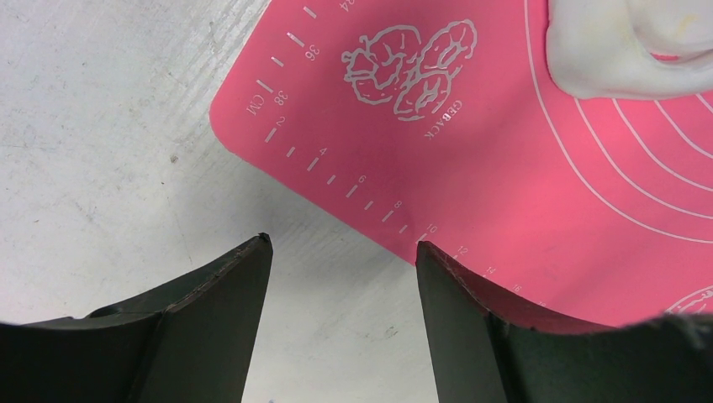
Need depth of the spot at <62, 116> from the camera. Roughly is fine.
13 centimeters
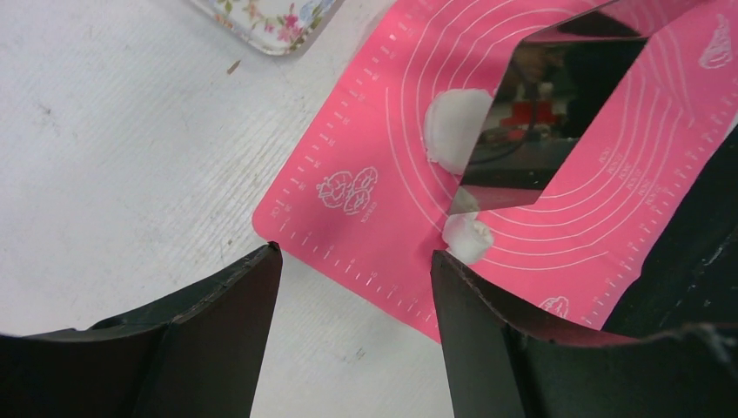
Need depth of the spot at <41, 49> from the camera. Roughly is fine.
24 centimeters
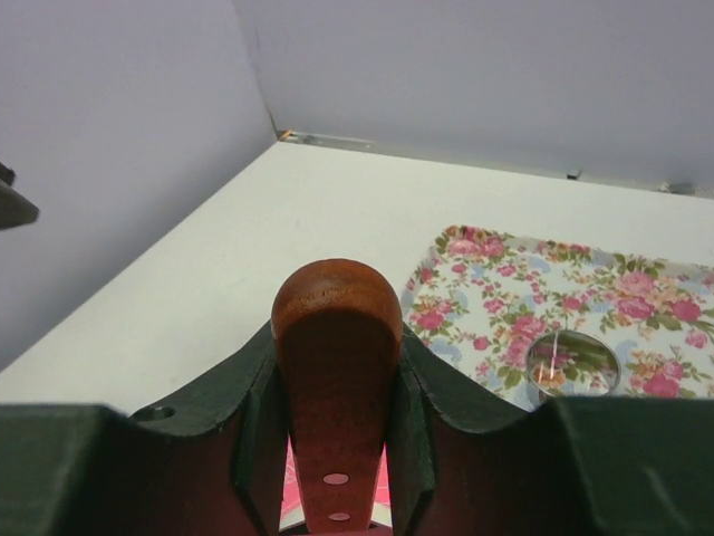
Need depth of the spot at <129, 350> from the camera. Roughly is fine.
55 centimeters
